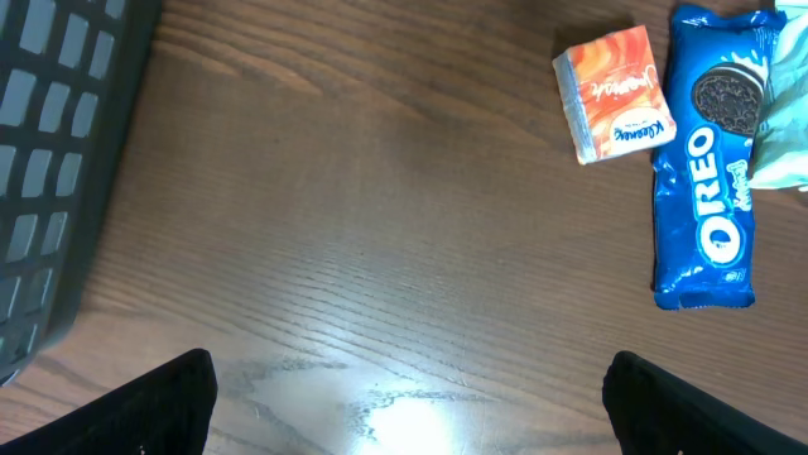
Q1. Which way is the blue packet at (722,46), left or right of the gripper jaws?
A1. right

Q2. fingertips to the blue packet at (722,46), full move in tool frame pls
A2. Right 0.192 metres / up 0.063 metres / forward 0.200 metres.

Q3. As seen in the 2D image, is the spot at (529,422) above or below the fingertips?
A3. Below.

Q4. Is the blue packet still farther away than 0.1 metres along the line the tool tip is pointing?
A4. Yes.

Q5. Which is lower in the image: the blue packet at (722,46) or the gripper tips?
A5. The gripper tips.

